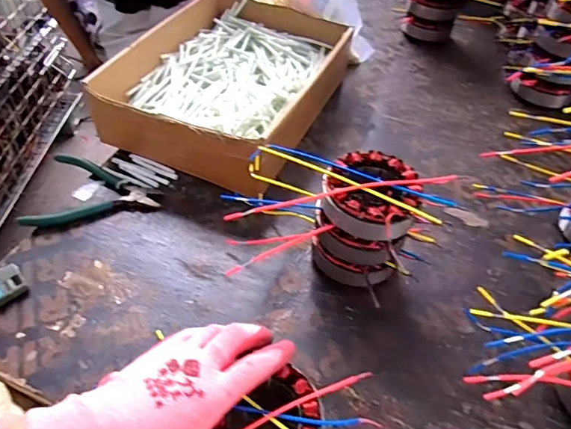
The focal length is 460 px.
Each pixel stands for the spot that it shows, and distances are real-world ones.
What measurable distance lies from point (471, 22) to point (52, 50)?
103.3 cm

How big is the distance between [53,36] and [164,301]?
105.2 centimetres

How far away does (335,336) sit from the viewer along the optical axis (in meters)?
0.437

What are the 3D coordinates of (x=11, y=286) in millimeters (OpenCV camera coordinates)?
(-261, 68, 432)

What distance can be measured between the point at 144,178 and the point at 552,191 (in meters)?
0.491

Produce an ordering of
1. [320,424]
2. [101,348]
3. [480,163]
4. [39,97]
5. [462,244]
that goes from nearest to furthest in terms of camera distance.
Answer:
[320,424] → [101,348] → [462,244] → [480,163] → [39,97]

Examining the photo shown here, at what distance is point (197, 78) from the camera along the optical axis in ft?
2.050

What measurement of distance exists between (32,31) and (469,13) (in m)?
1.017

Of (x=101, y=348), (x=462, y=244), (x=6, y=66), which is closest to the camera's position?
(x=101, y=348)

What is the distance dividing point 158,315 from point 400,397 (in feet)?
0.739

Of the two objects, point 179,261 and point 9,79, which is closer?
point 179,261

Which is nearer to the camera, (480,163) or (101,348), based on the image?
(101,348)

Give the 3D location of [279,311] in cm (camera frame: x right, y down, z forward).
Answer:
(-0.7, 9.2, 44.8)

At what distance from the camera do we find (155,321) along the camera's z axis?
0.429m

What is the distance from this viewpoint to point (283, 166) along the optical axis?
1.886 ft

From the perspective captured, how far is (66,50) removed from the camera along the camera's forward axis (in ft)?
4.094

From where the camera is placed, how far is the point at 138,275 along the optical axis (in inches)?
18.15

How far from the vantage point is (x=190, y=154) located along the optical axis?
52.3 centimetres

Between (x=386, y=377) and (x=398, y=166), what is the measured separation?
186mm

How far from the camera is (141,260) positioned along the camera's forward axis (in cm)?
47.3

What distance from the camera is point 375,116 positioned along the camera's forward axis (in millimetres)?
662

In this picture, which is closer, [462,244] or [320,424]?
[320,424]

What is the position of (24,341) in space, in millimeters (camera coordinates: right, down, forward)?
(-233, 113, 408)
